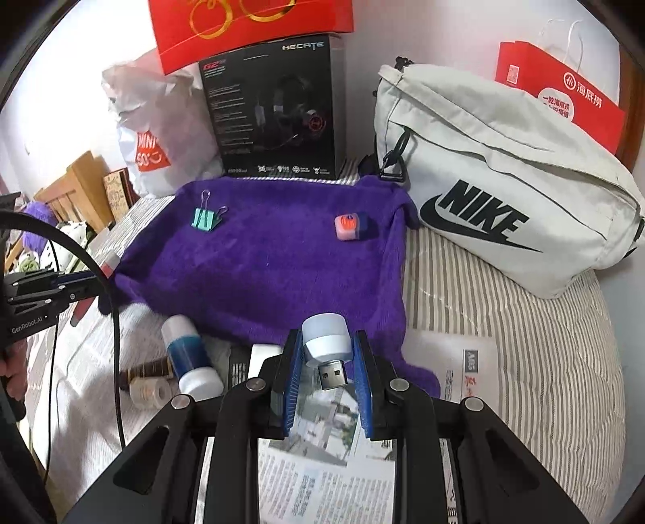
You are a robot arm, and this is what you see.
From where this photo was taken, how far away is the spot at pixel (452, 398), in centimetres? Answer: about 16 centimetres
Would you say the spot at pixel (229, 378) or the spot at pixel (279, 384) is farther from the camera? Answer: the spot at pixel (229, 378)
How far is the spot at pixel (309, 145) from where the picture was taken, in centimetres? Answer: about 34 centimetres
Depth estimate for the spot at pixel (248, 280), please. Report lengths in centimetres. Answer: about 25 centimetres
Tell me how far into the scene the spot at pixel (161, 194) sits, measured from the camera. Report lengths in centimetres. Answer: about 40 centimetres
